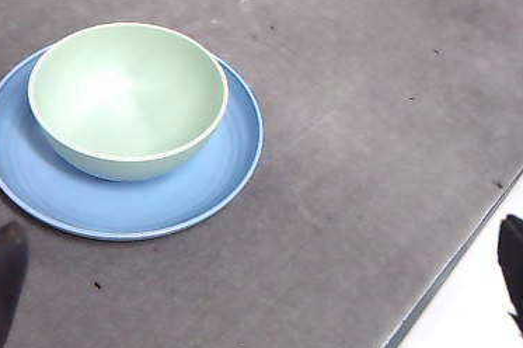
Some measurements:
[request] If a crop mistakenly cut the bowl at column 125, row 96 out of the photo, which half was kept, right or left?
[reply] Right
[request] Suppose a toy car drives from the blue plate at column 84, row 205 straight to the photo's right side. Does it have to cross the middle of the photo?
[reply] Yes
